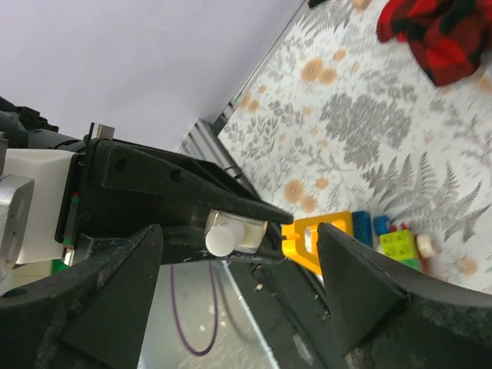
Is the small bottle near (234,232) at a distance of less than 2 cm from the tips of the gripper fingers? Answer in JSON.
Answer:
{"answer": false}
